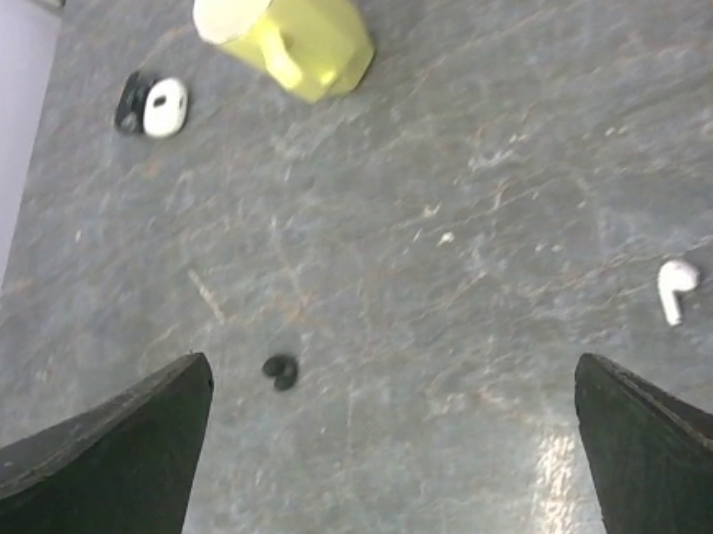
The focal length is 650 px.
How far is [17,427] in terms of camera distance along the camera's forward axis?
0.69 meters

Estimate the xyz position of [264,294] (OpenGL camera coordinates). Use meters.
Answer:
(-0.071, -0.021, -0.506)

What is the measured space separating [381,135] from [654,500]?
39.4 centimetres

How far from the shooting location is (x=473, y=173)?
41.3cm

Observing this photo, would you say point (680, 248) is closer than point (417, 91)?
Yes

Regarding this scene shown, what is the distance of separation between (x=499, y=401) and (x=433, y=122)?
0.638 ft

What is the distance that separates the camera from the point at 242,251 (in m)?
0.53

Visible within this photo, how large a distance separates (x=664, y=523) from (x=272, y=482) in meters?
0.39

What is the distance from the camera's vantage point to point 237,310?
52.0 cm

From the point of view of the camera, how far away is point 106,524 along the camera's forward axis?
98mm

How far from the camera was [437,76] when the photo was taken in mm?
449

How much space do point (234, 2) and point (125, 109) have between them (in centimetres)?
27.1

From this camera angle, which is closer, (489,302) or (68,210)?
(489,302)

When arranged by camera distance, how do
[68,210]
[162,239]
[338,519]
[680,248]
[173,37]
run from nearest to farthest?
[680,248] → [338,519] → [162,239] → [173,37] → [68,210]

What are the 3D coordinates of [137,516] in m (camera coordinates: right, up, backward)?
(-0.036, -0.042, -0.109)

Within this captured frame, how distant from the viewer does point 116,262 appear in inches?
25.30

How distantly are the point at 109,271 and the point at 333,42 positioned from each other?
13.49 inches

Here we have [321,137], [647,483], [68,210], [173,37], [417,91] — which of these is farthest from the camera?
[68,210]

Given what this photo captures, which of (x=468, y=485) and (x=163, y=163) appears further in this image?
(x=163, y=163)

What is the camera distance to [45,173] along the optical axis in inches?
30.65

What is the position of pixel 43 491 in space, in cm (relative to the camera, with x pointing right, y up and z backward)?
(-3.9, -2.8, -8.1)

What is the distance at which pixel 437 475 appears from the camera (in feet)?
1.25

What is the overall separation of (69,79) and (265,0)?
49.1cm
